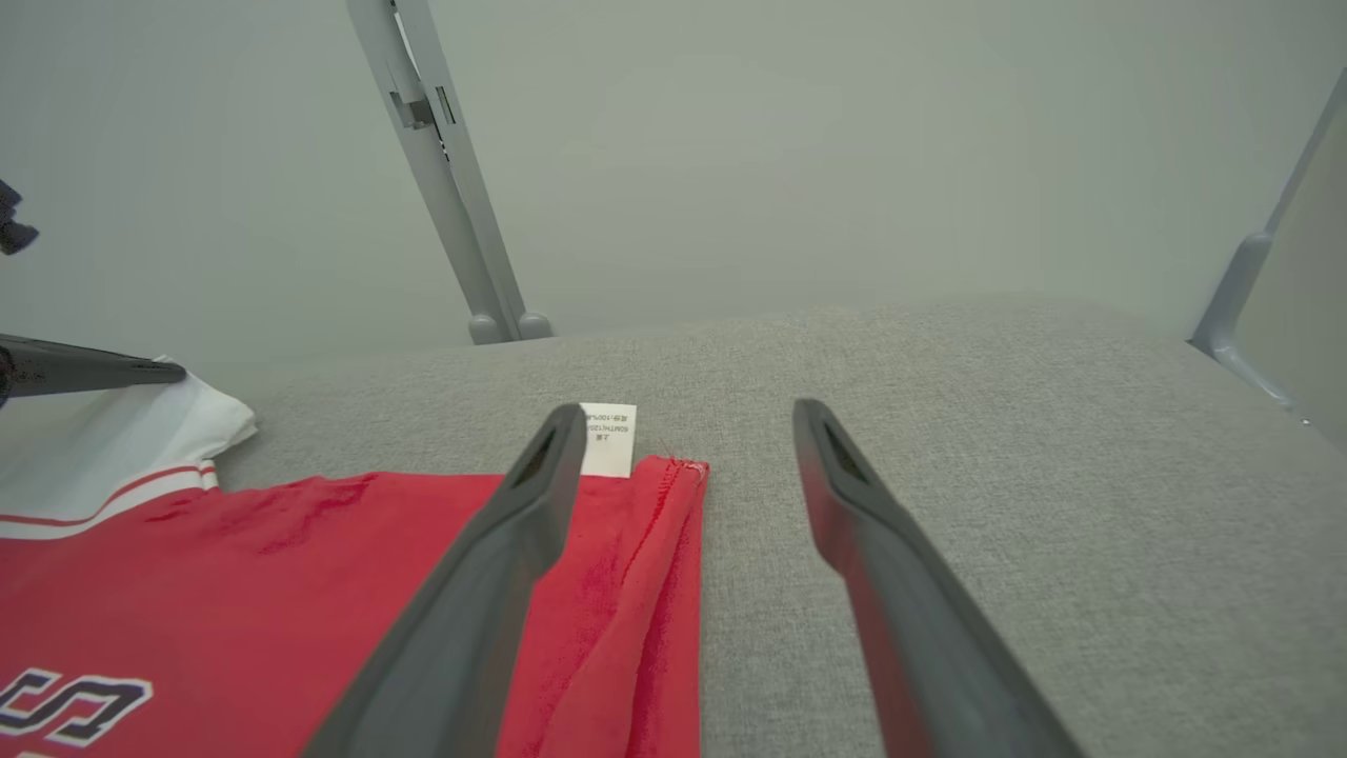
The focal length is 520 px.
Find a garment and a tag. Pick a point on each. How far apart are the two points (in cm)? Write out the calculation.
Garment: pixel (198, 614), depth ~ 19.4 cm
Tag: pixel (610, 419), depth ~ 23.2 cm
Offset in the image plane ~ 17.4 cm
Depth offset = 23.2 - 19.4 = 3.8 cm
Total distance = sqrt(offset in the image plane**2 + depth offset**2) = sqrt(17.4**2 + 3.8**2) = 17.8 cm
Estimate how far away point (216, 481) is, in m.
0.25
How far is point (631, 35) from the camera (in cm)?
50.3
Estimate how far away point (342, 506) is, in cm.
23.1
